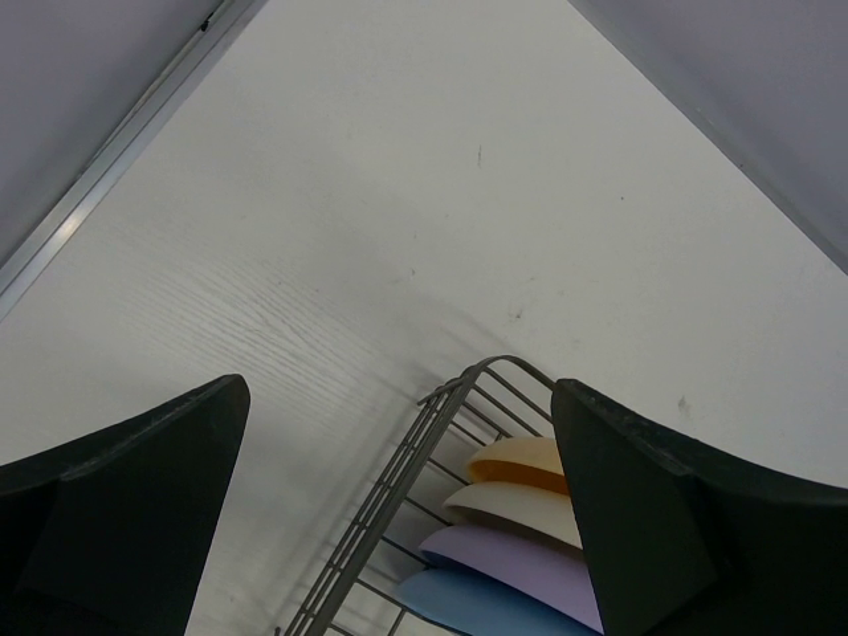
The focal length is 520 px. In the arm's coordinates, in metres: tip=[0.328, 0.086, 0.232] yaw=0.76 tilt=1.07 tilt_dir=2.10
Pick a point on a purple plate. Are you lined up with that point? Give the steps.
Purple plate: pixel (549, 575)
Going straight down, the gripper lands at: (286, 392)
Error right in the picture ≈ 0.092 m
Error up in the picture ≈ -0.080 m
Picture right, in the arm's axes = (cos(yaw), sin(yaw)) = (cos(0.76), sin(0.76)) = (0.725, 0.689)
Picture up, in the arm's axes = (-sin(yaw), cos(yaw)) = (-0.689, 0.725)
Move = error right · picture right + error up · picture up = 0.092 · (0.725, 0.689) + (-0.080) · (-0.689, 0.725) = (0.122, 0.005) m
Goal = tip + move = (0.328, 0.086) + (0.122, 0.005) = (0.450, 0.091) m
Length of the move = √(0.122² + 0.005²) = 0.122 m
Lined up (within 0.02 m)? 0.122 ≥ 0.02, so no
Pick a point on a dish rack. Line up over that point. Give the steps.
Dish rack: pixel (498, 400)
Going straight down, the gripper lands at: (286, 392)
Error right in the picture ≈ 0.161 m
Error up in the picture ≈ -0.004 m
Picture right, in the arm's axes = (cos(yaw), sin(yaw)) = (cos(0.76), sin(0.76)) = (0.725, 0.689)
Picture up, in the arm's axes = (-sin(yaw), cos(yaw)) = (-0.689, 0.725)
Move = error right · picture right + error up · picture up = 0.161 · (0.725, 0.689) + (-0.004) · (-0.689, 0.725) = (0.119, 0.108) m
Goal = tip + move = (0.328, 0.086) + (0.119, 0.108) = (0.447, 0.194) m
Length of the move = √(0.119² + 0.108²) = 0.161 m
Lined up before the move (within 0.02 m)? 0.161 ≥ 0.02, so no
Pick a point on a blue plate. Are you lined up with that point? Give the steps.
Blue plate: pixel (467, 602)
Going straight down, the gripper lands at: (286, 392)
Error right in the picture ≈ 0.065 m
Error up in the picture ≈ -0.097 m
Picture right, in the arm's axes = (cos(yaw), sin(yaw)) = (cos(0.76), sin(0.76)) = (0.725, 0.689)
Picture up, in the arm's axes = (-sin(yaw), cos(yaw)) = (-0.689, 0.725)
Move = error right · picture right + error up · picture up = 0.065 · (0.725, 0.689) + (-0.097) · (-0.689, 0.725) = (0.114, -0.026) m
Goal = tip + move = (0.328, 0.086) + (0.114, -0.026) = (0.442, 0.060) m
Length of the move = √(0.114² + (-0.026)²) = 0.117 m
Lined up (within 0.02 m)? 0.117 ≥ 0.02, so no
